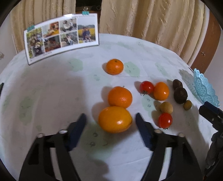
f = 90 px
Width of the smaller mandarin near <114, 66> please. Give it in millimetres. about 41 millimetres
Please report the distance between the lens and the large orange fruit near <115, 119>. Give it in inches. about 4 inches
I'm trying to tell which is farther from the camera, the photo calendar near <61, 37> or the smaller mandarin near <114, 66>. the photo calendar
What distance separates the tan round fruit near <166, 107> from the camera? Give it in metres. about 0.13 metres
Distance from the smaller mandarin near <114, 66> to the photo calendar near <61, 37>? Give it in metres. about 0.23 metres
